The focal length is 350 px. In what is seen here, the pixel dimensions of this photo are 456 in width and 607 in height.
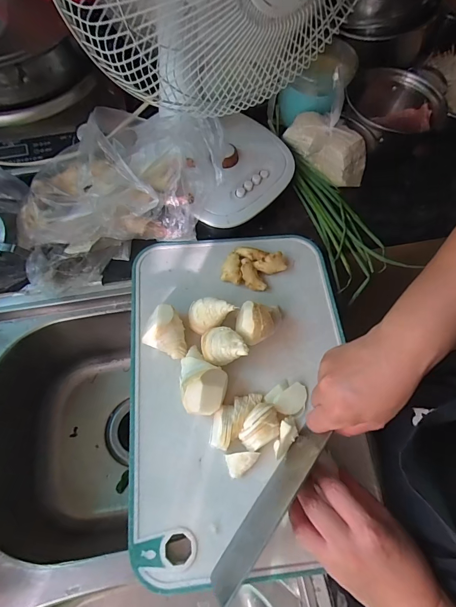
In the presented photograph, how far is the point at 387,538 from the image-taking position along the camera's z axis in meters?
0.28

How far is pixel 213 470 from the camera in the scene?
0.38 m

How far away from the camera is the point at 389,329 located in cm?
31.0

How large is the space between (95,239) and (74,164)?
0.10 m

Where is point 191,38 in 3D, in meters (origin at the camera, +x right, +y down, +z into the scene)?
(-0.036, -0.257, 0.337)

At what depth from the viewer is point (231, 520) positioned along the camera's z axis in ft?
1.20

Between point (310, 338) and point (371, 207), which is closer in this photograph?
point (310, 338)

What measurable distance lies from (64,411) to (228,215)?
418 millimetres

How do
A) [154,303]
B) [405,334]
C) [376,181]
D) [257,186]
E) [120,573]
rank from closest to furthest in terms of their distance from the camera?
[405,334], [120,573], [154,303], [257,186], [376,181]

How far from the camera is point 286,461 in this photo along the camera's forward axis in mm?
376

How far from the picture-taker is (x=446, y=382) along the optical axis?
35.2 cm

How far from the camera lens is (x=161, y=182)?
471mm

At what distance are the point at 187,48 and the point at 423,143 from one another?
450 millimetres

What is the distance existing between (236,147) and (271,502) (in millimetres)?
476

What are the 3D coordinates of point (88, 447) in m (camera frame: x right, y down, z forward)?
(-0.226, 0.234, 0.563)

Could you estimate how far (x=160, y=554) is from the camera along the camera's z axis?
34.8 cm

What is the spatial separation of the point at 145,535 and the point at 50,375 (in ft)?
1.06

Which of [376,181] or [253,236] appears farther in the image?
[376,181]

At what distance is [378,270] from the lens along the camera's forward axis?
1.688 feet

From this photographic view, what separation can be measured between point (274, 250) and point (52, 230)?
303mm

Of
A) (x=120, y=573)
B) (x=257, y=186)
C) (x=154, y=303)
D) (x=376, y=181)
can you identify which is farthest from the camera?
(x=376, y=181)

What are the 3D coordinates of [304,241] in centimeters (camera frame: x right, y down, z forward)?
(11.5, -9.3, 52.2)

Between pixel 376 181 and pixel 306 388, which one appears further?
pixel 376 181
